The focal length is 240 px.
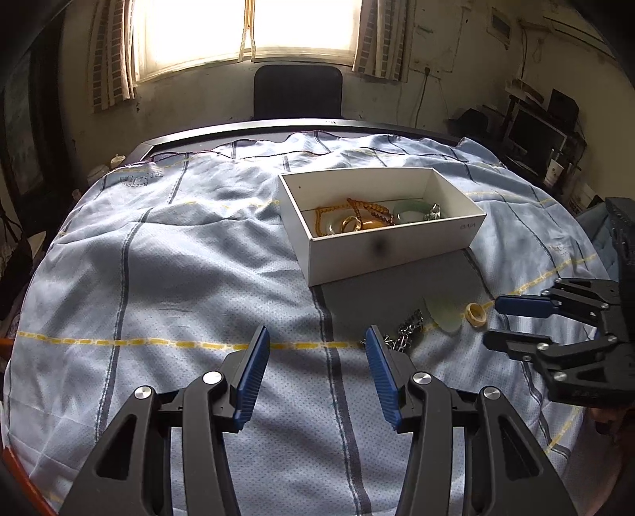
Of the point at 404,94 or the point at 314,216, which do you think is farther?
the point at 404,94

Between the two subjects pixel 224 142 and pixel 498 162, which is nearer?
pixel 224 142

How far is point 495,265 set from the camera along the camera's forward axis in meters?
0.21

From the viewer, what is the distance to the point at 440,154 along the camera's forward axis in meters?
0.41

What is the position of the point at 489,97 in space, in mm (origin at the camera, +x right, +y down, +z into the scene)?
(1174, -1188, 1033)

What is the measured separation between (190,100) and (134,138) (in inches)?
14.75

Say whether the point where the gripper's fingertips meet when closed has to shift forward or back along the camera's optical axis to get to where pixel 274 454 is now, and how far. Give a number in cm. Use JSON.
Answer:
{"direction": "back", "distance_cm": 2.6}

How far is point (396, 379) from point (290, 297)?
0.355 feet

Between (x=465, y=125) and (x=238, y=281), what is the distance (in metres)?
1.61

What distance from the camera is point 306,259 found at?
0.17 m

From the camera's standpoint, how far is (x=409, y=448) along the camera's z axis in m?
0.11

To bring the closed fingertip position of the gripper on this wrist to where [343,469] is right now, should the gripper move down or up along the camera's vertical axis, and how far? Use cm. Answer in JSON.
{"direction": "down", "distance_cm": 7.6}

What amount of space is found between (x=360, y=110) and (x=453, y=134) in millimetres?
646

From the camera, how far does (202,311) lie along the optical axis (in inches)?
6.18

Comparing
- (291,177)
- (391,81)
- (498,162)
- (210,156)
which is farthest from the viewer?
(391,81)

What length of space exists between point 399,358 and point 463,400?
0.03 meters

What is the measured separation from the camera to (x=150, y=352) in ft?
0.43

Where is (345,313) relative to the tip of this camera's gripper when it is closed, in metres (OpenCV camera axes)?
(0.019, -0.004, 0.039)

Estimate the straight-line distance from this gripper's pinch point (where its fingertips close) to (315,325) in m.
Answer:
0.03

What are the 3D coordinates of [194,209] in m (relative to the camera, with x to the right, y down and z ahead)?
(-0.124, -0.061, 0.217)

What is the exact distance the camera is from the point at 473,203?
0.21 meters

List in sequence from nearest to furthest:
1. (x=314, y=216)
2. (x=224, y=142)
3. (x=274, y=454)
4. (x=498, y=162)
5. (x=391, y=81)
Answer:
(x=274, y=454) → (x=314, y=216) → (x=224, y=142) → (x=498, y=162) → (x=391, y=81)

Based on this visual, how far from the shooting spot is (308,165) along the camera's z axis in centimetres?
32.8

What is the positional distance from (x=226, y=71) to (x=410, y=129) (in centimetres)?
91.8

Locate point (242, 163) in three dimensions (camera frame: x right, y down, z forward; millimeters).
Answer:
(-102, -142, 292)

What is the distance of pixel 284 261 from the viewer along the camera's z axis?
0.20 m

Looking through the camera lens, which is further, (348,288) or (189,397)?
(348,288)
